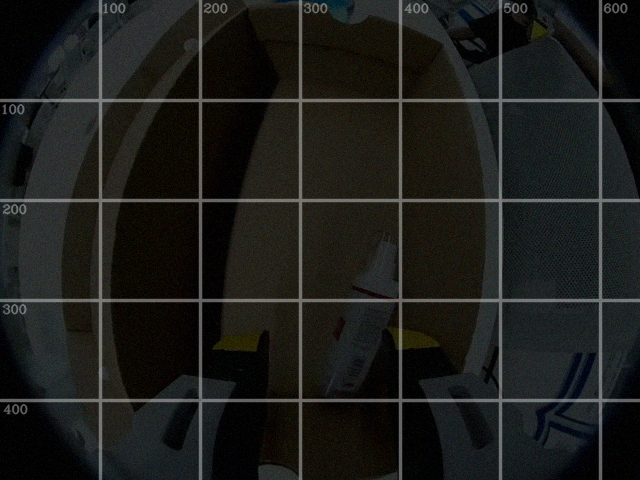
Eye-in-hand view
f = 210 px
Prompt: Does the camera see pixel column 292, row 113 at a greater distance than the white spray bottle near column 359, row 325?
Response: Yep

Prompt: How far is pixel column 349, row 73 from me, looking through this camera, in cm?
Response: Along the camera's viewing axis, pixel column 349, row 73 is 14.8cm out.

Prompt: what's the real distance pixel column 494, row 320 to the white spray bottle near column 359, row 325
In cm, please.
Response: From pixel column 494, row 320 to the white spray bottle near column 359, row 325 it is 18.5cm.

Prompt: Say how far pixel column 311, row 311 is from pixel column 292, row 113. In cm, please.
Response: The real-world distance between pixel column 311, row 311 and pixel column 292, row 113 is approximately 16.3cm.

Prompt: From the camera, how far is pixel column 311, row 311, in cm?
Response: In camera coordinates, pixel column 311, row 311 has a depth of 14.6cm.

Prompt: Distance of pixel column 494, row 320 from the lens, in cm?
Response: Pixel column 494, row 320 appears at a camera distance of 17.4cm.

